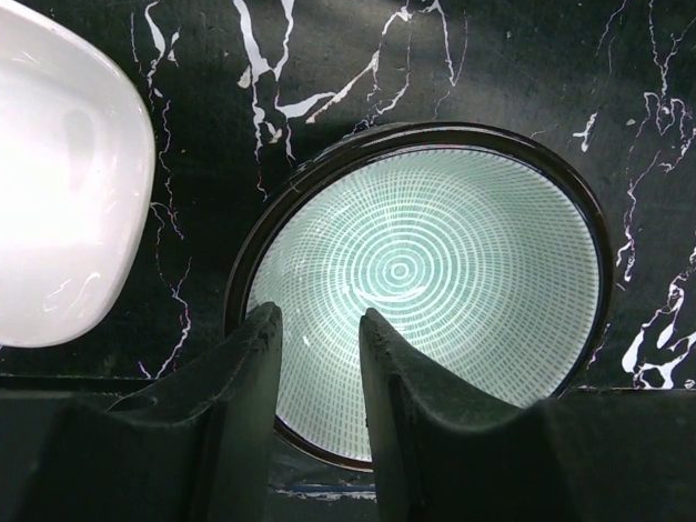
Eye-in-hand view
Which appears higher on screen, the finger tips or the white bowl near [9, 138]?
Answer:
the white bowl near [9, 138]
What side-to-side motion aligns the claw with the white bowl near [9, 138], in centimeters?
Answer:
11 centimeters left
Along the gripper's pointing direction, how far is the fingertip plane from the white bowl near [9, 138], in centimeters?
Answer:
6 centimeters
